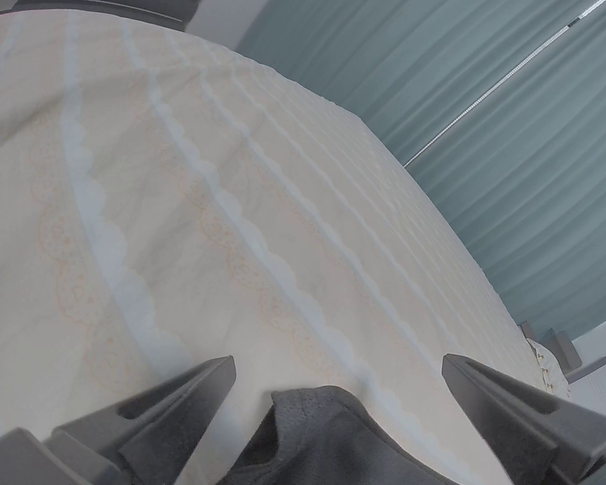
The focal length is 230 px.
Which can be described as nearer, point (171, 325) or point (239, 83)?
point (171, 325)

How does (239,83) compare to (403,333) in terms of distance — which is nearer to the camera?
(403,333)

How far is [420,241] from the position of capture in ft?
1.25

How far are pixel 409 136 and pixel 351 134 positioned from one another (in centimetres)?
76.4

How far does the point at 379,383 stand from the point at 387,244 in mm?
177

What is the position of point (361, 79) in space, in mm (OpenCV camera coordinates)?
(315, -962, 1151)

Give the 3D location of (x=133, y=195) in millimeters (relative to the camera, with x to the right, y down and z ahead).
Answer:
(-89, -24, 106)

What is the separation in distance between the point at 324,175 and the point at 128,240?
0.22 metres

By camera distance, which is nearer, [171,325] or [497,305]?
[171,325]

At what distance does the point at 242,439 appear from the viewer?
73 millimetres

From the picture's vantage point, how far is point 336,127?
0.51 metres

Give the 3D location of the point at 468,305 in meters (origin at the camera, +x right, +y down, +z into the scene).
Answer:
(0.322, 0.124, 0.369)

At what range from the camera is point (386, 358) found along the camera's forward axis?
14.7 centimetres

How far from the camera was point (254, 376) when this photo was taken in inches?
3.65

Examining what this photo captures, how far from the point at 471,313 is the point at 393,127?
44.78 inches

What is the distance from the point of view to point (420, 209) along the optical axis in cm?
58.3

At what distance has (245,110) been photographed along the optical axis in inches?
9.83

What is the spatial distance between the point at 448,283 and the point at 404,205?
203mm

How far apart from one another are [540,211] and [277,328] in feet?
4.89

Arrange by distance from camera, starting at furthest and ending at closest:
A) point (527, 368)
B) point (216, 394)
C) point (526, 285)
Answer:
point (526, 285) → point (527, 368) → point (216, 394)

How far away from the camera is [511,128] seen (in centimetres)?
81.3

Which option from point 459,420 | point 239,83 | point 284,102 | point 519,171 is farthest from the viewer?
point 519,171

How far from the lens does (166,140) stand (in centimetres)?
14.2
